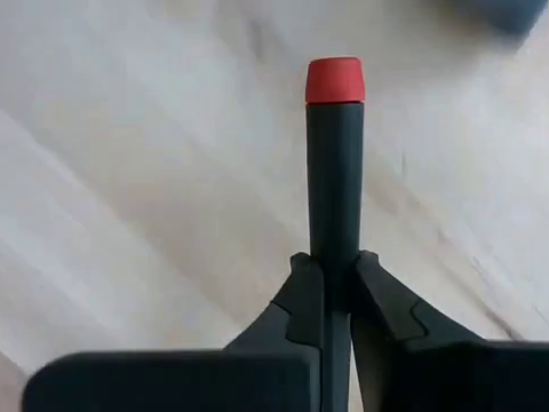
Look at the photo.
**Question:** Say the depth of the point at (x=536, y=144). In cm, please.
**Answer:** about 12.9 centimeters

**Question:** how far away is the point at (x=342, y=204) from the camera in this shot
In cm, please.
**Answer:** about 9.0 centimeters

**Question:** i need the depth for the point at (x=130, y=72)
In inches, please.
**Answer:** about 5.4 inches

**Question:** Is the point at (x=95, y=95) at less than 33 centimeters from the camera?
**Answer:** yes

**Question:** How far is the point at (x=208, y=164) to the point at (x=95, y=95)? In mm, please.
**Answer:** about 48 millimeters

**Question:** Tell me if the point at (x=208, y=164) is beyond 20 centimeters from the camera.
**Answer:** no

